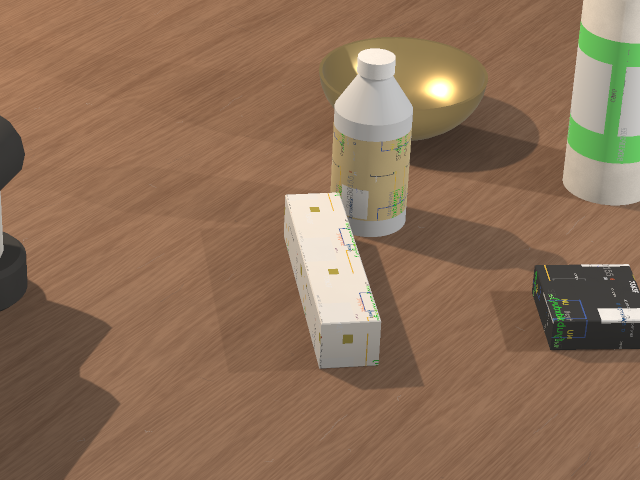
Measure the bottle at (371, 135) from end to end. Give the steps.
Actual size ~ 15.4 cm
Edges: (367, 236), (376, 48)
Apparent size = sqrt((376 - 367)**2 + (236 - 48)**2) = 188 px
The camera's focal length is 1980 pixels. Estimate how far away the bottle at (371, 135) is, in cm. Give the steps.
Depth = focal length * actual size / apparent size = 1980 * 15.4 / 188 = 162.2 cm
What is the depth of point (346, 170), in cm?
158.1
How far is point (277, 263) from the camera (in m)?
1.564
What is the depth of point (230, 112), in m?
1.786
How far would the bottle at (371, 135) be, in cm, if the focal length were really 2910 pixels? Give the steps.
Depth = focal length * actual size / apparent size = 2910 * 15.4 / 188 = 238.4 cm
